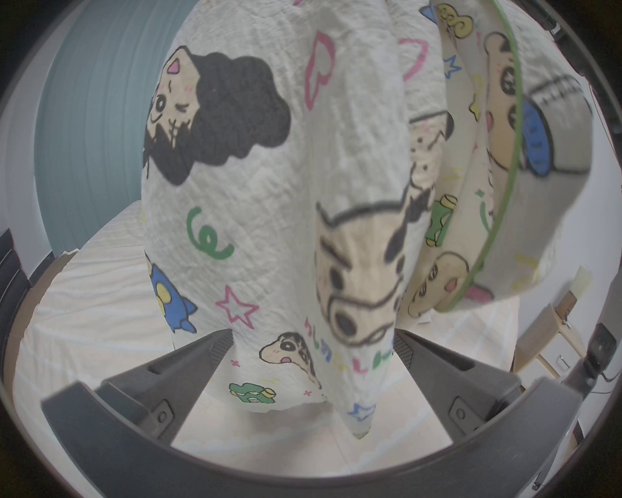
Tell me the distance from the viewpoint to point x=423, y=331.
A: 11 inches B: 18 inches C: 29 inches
A
